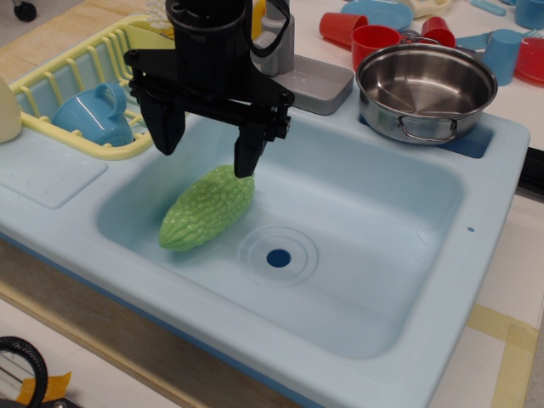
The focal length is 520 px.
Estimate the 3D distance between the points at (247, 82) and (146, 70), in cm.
5.9
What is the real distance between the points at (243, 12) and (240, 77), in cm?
4.5
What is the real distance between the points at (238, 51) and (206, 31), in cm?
4.2
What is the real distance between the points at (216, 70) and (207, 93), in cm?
1.7
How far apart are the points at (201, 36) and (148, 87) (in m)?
0.061
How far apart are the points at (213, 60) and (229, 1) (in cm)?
3.3
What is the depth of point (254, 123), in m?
0.296
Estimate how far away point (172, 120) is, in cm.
33.2
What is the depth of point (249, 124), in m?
0.296
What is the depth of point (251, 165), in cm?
32.1
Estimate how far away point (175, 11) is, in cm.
25.4
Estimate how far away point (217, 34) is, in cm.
25.2
